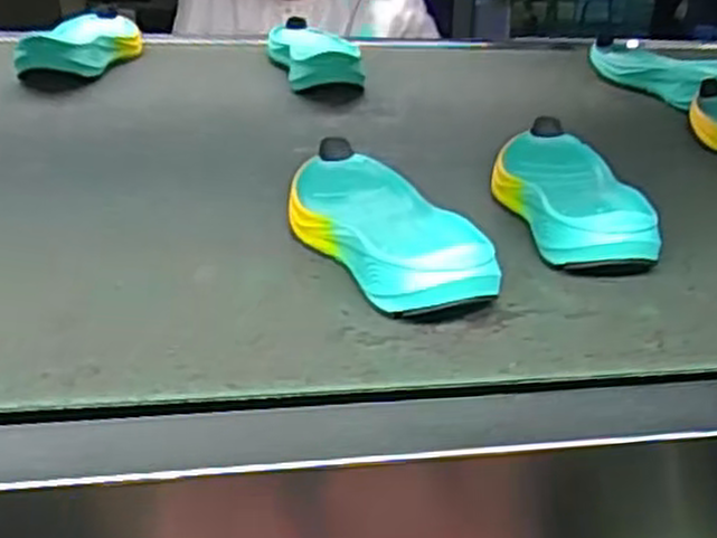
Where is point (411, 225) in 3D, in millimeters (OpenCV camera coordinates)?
(33, -27, 541)

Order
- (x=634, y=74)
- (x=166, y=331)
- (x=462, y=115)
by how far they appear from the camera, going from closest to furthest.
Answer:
(x=166, y=331) < (x=462, y=115) < (x=634, y=74)

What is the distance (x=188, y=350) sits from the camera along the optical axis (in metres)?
0.44

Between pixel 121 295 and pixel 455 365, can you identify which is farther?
pixel 121 295

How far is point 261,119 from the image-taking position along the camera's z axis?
809 mm

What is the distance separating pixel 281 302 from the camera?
484 millimetres

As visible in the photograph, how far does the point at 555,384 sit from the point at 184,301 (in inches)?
8.04

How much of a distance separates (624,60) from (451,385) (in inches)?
26.44

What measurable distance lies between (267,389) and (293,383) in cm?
1.3

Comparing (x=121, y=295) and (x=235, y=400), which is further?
(x=121, y=295)

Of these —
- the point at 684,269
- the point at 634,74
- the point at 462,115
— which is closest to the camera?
the point at 684,269

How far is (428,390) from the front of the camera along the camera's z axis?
416 mm

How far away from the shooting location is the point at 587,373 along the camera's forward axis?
0.42m

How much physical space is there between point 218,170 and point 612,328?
341 millimetres

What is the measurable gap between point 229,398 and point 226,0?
133.8 cm

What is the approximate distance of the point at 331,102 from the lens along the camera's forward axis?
0.86 metres

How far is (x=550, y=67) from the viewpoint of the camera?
100.0cm

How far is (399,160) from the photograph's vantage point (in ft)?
2.29

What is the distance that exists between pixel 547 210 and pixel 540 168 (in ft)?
0.33

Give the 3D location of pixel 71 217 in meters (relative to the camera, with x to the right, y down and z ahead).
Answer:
(-0.183, -0.031, 0.582)

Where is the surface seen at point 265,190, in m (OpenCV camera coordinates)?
(-0.066, -0.055, 0.641)

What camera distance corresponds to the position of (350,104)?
2.791ft
